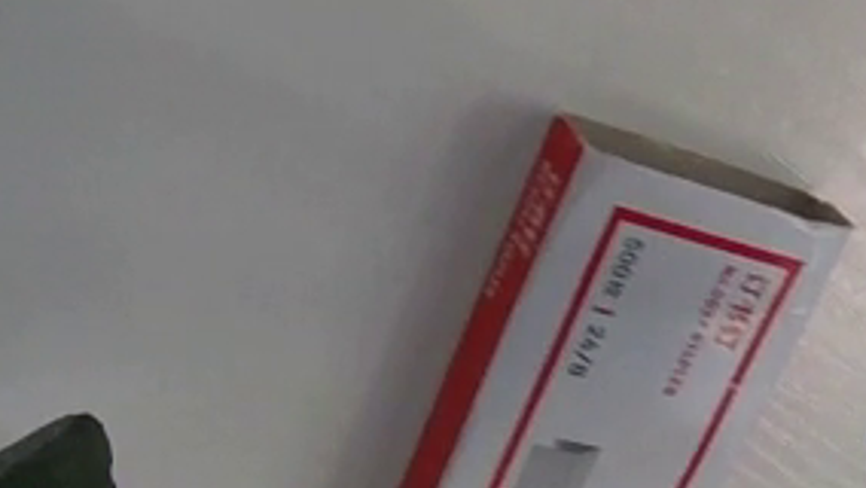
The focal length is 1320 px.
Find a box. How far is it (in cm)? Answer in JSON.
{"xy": [669, 251], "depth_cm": 16.0}
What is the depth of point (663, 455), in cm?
17.4
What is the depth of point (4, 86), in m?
0.15
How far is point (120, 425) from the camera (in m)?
0.17
